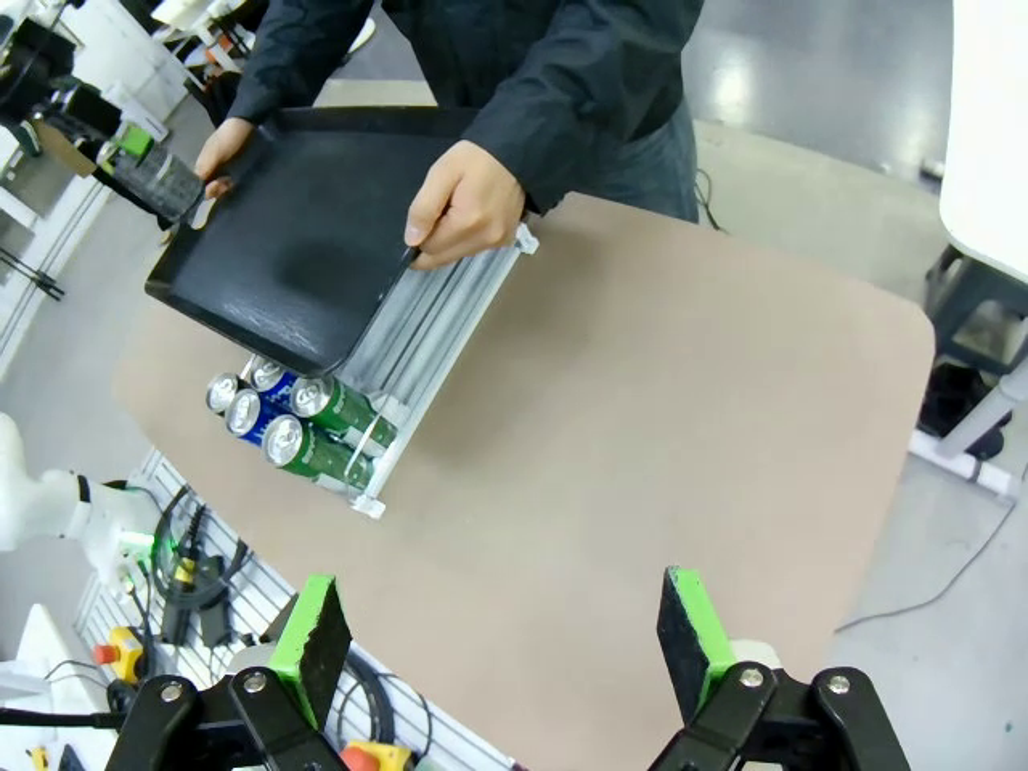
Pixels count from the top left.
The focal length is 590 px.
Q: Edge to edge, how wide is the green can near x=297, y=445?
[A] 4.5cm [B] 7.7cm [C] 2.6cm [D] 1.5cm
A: A
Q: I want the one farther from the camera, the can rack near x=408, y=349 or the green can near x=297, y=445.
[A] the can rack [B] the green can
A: A
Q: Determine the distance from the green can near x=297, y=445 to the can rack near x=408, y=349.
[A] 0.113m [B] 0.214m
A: B
